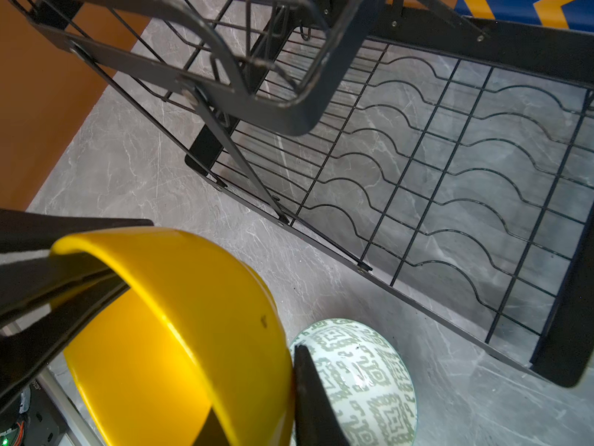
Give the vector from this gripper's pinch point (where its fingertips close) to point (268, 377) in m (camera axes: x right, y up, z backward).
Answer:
(0.002, 0.010, 0.029)

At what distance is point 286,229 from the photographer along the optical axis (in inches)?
12.25

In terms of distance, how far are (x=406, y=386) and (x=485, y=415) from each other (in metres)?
0.09

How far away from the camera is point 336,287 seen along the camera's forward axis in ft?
1.01

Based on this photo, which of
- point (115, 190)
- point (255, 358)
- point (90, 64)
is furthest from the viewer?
point (115, 190)

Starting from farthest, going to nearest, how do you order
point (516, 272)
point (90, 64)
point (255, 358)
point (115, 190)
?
point (115, 190) → point (516, 272) → point (90, 64) → point (255, 358)

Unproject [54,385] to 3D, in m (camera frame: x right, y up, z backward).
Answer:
(-0.364, -0.229, -0.350)

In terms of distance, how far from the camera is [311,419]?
0.06 metres

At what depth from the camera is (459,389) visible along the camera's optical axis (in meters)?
0.27

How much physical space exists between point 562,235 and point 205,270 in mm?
350

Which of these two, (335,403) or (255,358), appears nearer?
(255,358)

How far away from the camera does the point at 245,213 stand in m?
0.35

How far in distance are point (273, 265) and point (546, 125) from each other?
13.17 inches

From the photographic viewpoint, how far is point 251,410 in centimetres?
5.8

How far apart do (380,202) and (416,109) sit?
0.402 ft

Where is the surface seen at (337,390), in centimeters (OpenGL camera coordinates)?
(4.3, -17.1, -28.5)

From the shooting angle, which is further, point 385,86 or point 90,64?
point 385,86

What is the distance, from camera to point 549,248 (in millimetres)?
273

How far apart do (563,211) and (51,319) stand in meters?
0.41

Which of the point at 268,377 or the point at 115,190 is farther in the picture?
the point at 115,190

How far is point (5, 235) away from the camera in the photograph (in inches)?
2.79

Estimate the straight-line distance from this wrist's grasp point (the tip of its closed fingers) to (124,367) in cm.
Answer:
7.5

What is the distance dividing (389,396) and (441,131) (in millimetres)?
280

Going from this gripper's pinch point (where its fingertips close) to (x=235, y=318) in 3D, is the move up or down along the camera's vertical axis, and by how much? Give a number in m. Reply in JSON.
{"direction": "up", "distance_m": 0.024}

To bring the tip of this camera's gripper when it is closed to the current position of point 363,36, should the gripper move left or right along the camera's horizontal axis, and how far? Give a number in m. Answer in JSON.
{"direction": "right", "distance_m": 0.034}

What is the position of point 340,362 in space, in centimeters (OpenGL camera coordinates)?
(4.7, -14.5, -28.9)

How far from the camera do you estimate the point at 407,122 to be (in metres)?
0.33
